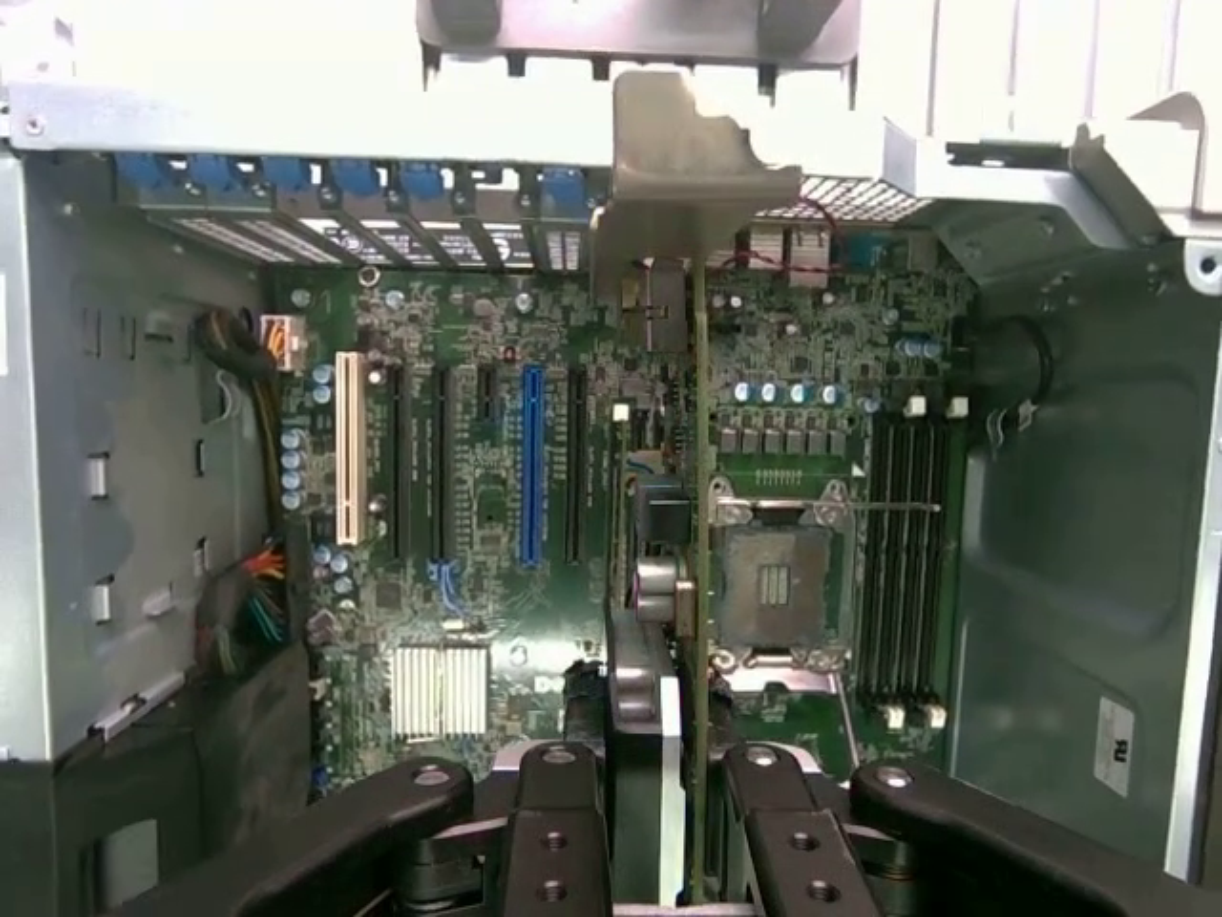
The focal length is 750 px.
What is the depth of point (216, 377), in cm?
29.4
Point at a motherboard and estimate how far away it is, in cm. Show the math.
Position in the image: (489, 430)
Edge pixels: (311, 537), (959, 498)
Apparent size = sqrt((959 - 311)^2 + (537 - 498)^2) = 649 px
Physical size: about 30.6 cm
Distance = focal length * physical size / apparent size = 750 * 30.6 / 649 = 35.4 cm
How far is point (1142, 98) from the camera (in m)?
0.368
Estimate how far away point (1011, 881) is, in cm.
8.5
